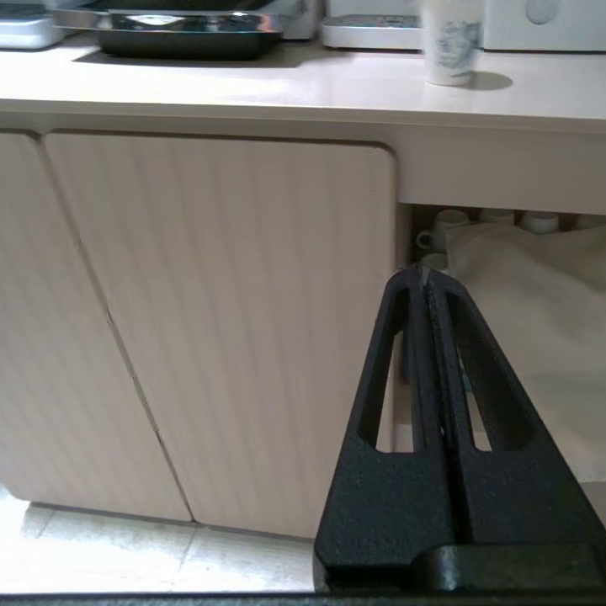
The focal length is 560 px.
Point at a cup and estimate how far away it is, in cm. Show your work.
Position in the image: (464, 26)
Edges: (422, 42), (480, 42)
Size in the image = 480 - 422 = 58 px
Actual size ≈ 6.2 cm
Depth = focal length * actual size / size in the image = 560 * 6.2 / 58 = 59.9 cm
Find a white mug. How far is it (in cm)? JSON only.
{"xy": [453, 220], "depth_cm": 93.5}
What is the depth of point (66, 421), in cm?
97.2
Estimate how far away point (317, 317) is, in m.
0.736
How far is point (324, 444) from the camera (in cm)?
90.4
